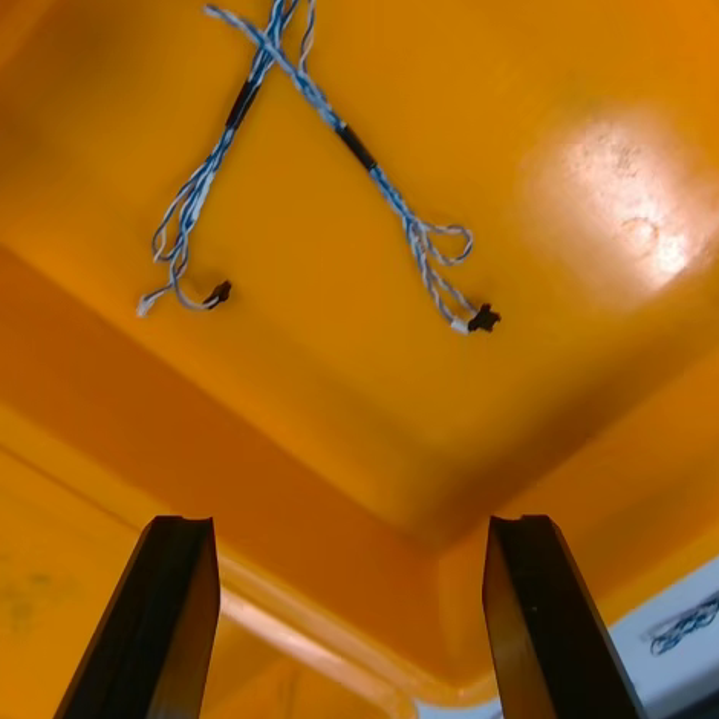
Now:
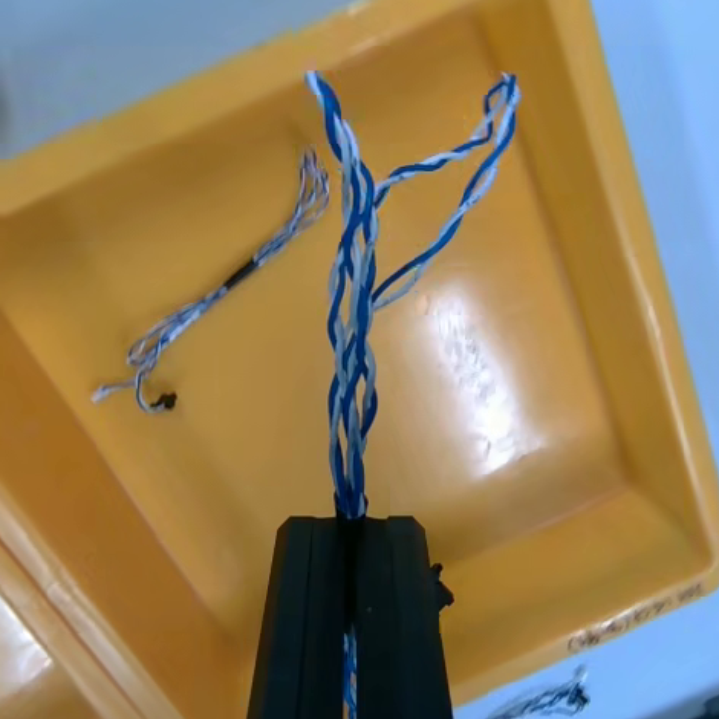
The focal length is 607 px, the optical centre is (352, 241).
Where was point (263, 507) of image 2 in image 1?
[387, 385]
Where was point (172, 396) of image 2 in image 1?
[225, 286]
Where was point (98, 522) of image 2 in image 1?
[194, 447]
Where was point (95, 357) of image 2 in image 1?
[123, 266]
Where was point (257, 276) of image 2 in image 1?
[262, 100]
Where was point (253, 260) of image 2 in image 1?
[249, 81]
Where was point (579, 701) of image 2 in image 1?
out of view
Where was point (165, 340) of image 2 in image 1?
[189, 220]
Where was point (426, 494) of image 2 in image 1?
[587, 317]
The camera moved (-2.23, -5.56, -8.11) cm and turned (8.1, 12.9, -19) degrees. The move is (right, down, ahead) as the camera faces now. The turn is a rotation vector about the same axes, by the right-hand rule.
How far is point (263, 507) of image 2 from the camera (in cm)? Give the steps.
In image 1: (387, 385)
Lens distortion: small
With the camera's turn undone = (387, 385) rotated by (-8.1, -12.9, 19) degrees = (183, 463)
Parallax in x = 183 − 263 = -80 px
Pixels from centre = 183 − 352 = -169 px
Depth = (focal length × move right − pixels from centre × move ahead) ÷ parallax = (607 × (-2.23) − (-169) × (-8.11)) ÷ (-80) = (-1353.61 − 1370.59) ÷ (-80) = -2724.2 ÷ (-80) = 34.1 cm
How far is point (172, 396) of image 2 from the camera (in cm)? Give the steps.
In image 1: (225, 286)
Lens distortion: small
With the camera's turn undone = (225, 286) rotated by (-8.1, -12.9, 19) degrees = (48, 307)
Parallax in x = 48 − 172 = -124 px
Pixels from centre = 48 − 352 = -304 px
Depth = (focal length × move right − pixels from centre × move ahead) ÷ parallax = (607 × (-2.23) − (-304) × (-8.11)) ÷ (-124) = (-1353.61 − 2465.44) ÷ (-124) = -3819.05 ÷ (-124) = 30.8 cm
